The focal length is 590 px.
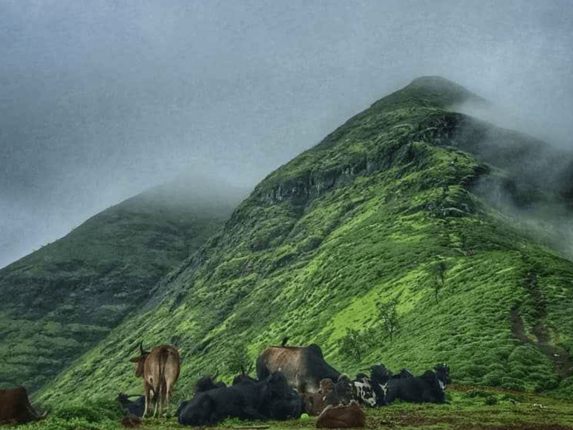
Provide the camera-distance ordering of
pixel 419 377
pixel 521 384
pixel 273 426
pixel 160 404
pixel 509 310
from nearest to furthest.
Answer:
pixel 273 426 < pixel 160 404 < pixel 419 377 < pixel 521 384 < pixel 509 310

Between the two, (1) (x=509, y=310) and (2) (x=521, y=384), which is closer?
(2) (x=521, y=384)

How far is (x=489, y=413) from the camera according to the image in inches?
1126

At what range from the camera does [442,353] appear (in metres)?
59.7

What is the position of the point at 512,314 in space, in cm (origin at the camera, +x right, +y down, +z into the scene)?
(2786, 1229, 7194)

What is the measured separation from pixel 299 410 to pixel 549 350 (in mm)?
41524

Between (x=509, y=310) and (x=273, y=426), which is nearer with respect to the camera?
(x=273, y=426)

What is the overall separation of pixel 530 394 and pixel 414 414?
19.3 metres

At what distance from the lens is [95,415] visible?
2401 centimetres

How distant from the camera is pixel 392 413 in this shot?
2810 centimetres

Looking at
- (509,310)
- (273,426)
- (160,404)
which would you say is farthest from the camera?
(509,310)

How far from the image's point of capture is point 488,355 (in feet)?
181

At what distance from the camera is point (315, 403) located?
29.2 meters

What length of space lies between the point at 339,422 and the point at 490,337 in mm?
45725

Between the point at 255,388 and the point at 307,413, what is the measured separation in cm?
344

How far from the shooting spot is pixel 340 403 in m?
26.0

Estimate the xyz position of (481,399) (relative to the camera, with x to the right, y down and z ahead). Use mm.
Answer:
(11846, 11162, 35420)

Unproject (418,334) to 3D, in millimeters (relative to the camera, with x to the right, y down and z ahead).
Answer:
(17216, 15644, 76412)

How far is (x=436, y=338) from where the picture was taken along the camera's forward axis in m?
69.0

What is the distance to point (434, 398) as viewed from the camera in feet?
110

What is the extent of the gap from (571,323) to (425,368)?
24.0 m

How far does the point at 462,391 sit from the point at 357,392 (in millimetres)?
12878

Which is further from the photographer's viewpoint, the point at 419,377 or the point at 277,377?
the point at 419,377
